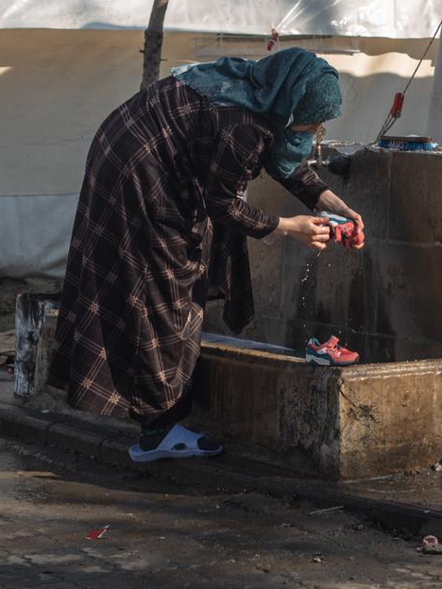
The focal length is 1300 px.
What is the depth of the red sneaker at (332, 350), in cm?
549.6
